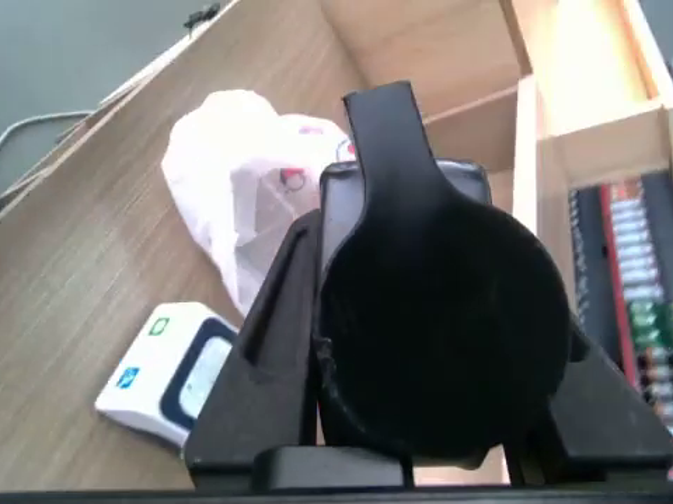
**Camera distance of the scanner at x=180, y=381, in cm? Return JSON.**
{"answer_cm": 32.4}

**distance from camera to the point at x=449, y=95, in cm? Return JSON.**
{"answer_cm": 74.7}

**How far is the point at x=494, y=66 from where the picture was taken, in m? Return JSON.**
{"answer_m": 0.694}

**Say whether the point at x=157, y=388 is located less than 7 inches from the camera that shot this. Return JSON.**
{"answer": false}

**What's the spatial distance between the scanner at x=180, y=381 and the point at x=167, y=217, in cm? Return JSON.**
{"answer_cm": 14.8}

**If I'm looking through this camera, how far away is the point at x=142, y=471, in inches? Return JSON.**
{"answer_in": 13.6}

